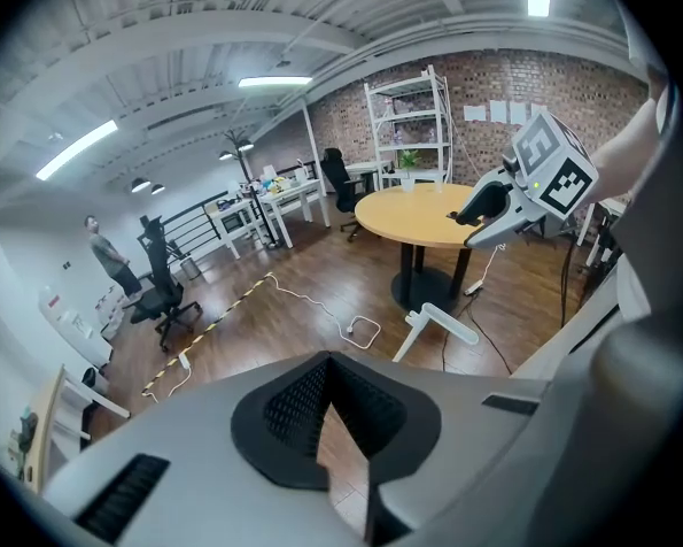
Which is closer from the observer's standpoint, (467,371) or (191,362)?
(467,371)

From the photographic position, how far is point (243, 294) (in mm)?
1722

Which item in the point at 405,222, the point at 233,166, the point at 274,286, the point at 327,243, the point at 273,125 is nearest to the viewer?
the point at 405,222

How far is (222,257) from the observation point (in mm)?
2559

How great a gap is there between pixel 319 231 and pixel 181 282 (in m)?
2.46

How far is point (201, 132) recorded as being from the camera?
2.75 meters

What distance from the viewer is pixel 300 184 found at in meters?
2.18

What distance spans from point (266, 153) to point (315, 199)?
3427 millimetres

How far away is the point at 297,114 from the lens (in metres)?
3.38

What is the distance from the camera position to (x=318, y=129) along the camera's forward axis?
3.37 meters

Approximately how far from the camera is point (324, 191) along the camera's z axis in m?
4.28

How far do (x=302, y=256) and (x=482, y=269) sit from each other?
1.99 m

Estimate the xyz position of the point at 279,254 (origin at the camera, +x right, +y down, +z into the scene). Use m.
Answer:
(-0.856, -0.259, 2.281)

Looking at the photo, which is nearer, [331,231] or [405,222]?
[405,222]

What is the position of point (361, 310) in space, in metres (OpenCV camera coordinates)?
(0.154, 0.295, 1.350)

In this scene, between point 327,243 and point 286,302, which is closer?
point 286,302

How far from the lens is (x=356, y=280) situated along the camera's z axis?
1624 millimetres

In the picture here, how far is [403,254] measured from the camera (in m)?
1.05

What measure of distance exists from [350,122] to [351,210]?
96.56 inches

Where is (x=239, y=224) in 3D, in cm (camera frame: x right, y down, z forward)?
(-240.1, -113.6, 356.9)

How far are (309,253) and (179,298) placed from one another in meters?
1.55

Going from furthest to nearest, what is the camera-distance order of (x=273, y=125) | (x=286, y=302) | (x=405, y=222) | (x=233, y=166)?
(x=233, y=166)
(x=273, y=125)
(x=286, y=302)
(x=405, y=222)

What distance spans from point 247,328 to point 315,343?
25.84 inches
